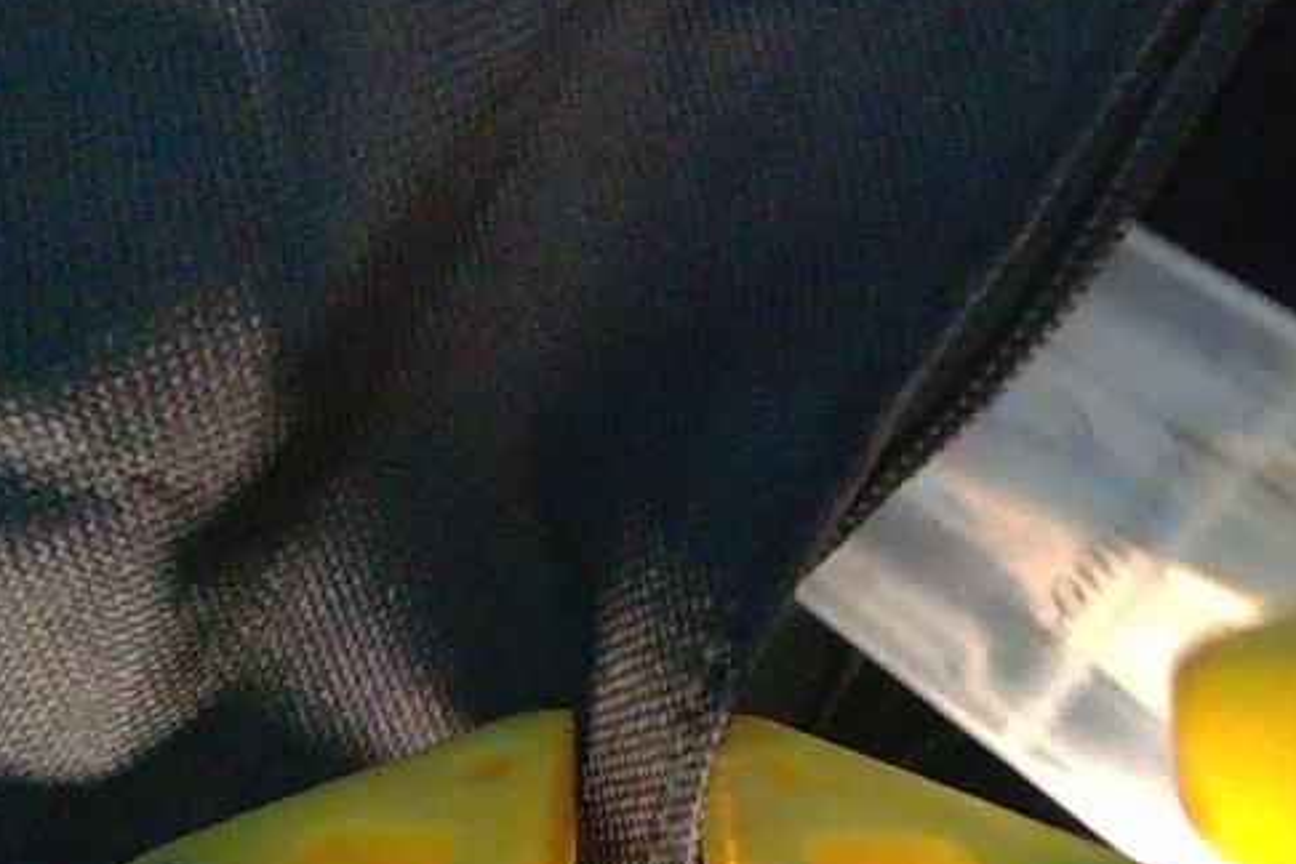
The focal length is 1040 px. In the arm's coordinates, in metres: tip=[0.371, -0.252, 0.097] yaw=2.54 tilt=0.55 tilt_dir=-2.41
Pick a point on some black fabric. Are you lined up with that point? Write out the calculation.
Black fabric: pixel (390, 220)
Spot straight below the gripper: (638, 771)
Error right in the picture ≈ -0.022 m
Error up in the picture ≈ 0.049 m
Picture right, in the arm's axes = (cos(yaw), sin(yaw)) = (cos(2.54), sin(2.54)) = (-0.824, 0.566)
Picture up, in the arm's axes = (-sin(yaw), cos(yaw)) = (-0.566, -0.824)
Move = error right · picture right + error up · picture up = -0.022 · (-0.824, 0.566) + 0.049 · (-0.566, -0.824) = (-0.010, -0.053) m
Target = tip + move = (0.371, -0.252) + (-0.010, -0.053) = (0.361, -0.305) m
Length of the move = √((-0.010)² + (-0.053)²) = 0.054 m
Lined up (within 0.02 m)? 0.054 ≥ 0.02, so no
